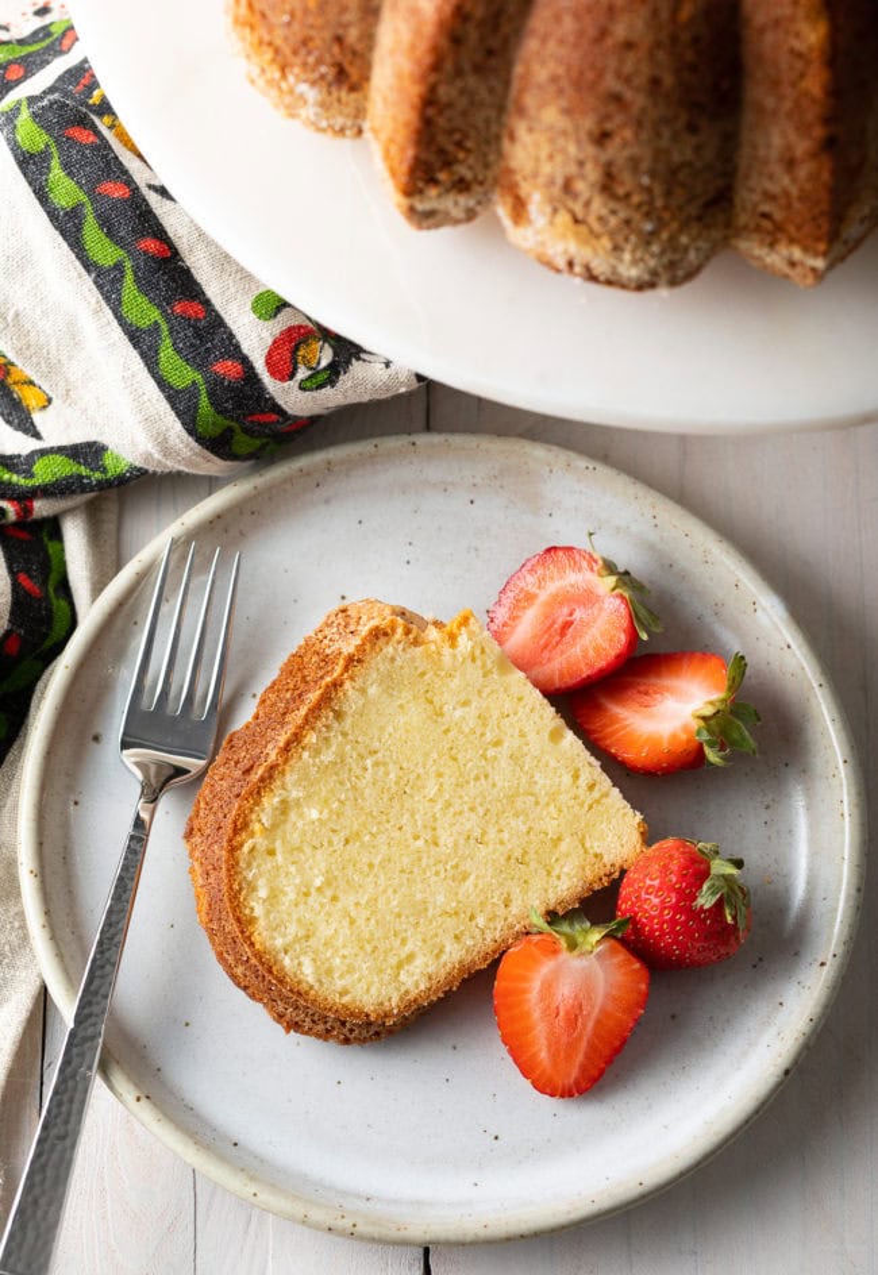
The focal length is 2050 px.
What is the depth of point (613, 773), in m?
0.540
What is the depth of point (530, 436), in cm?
57.2
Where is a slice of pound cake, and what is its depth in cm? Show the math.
Position in the image: (393, 824)
Opposite edges: (227, 970), (539, 694)
Span in pixels = √((539 − 227)² + (970 − 694)²) = 417 px
True span ≈ 10.7 cm
Depth = focal length × true span ÷ span in pixels = 2050 × 10.7 ÷ 417 = 52.6 cm
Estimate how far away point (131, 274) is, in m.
0.538
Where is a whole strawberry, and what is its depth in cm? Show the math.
Position in the image: (684, 905)
Opposite edges: (622, 882), (749, 928)
Span in pixels = √((749 − 622)² + (928 − 882)²) = 135 px
True span ≈ 3.3 cm
Depth = focal length × true span ÷ span in pixels = 2050 × 3.3 ÷ 135 = 50.1 cm
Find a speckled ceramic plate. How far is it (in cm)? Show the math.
Position in the image: (454, 1063)
Opposite edges: (366, 1232), (549, 449)
Span in pixels = √((549 − 366)² + (1232 − 449)²) = 804 px
True span ≈ 20.7 cm
Depth = focal length × true span ÷ span in pixels = 2050 × 20.7 ÷ 804 = 52.8 cm
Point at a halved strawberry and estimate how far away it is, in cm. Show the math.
Position in the image: (567, 1002)
Opposite edges: (546, 1093), (588, 923)
Span in pixels = √((588 − 546)² + (1093 − 923)²) = 175 px
True span ≈ 4.3 cm
Depth = focal length × true span ÷ span in pixels = 2050 × 4.3 ÷ 175 = 50.4 cm
